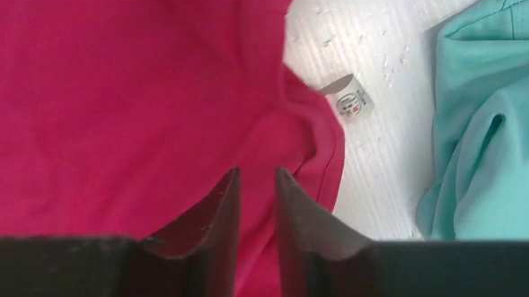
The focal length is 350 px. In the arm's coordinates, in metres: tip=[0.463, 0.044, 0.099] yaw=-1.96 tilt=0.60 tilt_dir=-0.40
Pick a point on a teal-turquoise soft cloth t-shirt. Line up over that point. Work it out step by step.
Teal-turquoise soft cloth t-shirt: pixel (487, 195)
Going straight down, the gripper lands at: (257, 127)
Offset right in the image ~ 0.123 m
Offset up in the image ~ -0.025 m
Image right, in the arm's axes = (cos(yaw), sin(yaw)) = (cos(-1.96), sin(-1.96)) = (-0.379, -0.925)
Image up, in the arm's axes = (-sin(yaw), cos(yaw)) = (0.925, -0.379)
Move = offset right * image right + offset up * image up = 0.123 * (-0.379, -0.925) + (-0.025) * (0.925, -0.379) = (-0.070, -0.104) m
Goal = tip + move = (0.463, 0.044) + (-0.070, -0.104) = (0.393, -0.060) m
Distance to move = sqrt((-0.070)**2 + (-0.104)**2) = 0.125 m
Already lined up (within 0.02 m)? 0.125 >= 0.02, so no
